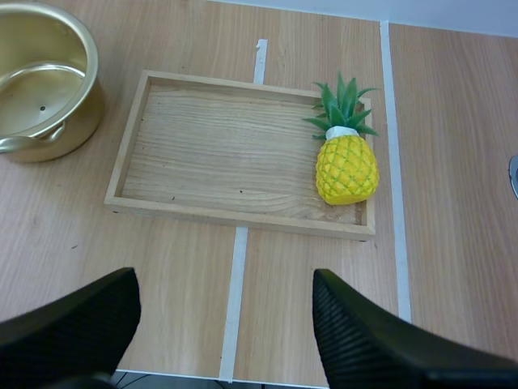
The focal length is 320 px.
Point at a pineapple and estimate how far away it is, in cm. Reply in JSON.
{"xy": [348, 174], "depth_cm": 27.6}
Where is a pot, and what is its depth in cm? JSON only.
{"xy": [51, 93], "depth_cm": 34.7}
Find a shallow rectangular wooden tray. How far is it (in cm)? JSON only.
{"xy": [222, 151], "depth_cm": 33.8}
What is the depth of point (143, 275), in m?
0.298
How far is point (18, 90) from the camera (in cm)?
34.5
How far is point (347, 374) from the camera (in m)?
0.080
